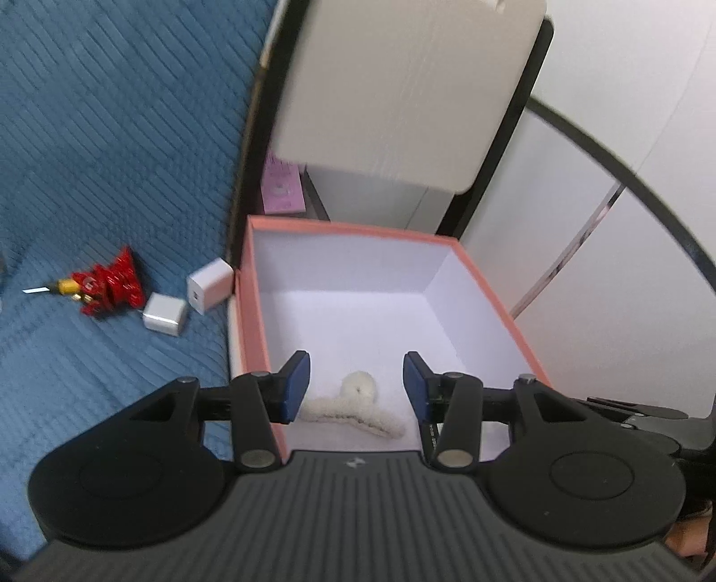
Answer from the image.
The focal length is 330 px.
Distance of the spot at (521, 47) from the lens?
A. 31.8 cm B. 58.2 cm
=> A
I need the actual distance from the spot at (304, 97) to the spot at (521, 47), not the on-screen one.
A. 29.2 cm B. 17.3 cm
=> A
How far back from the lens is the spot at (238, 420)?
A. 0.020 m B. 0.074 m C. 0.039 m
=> B
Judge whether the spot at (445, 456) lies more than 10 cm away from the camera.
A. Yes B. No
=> B
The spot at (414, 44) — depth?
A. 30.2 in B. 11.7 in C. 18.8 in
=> B
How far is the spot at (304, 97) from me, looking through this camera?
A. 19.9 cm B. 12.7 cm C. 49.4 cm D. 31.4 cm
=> D
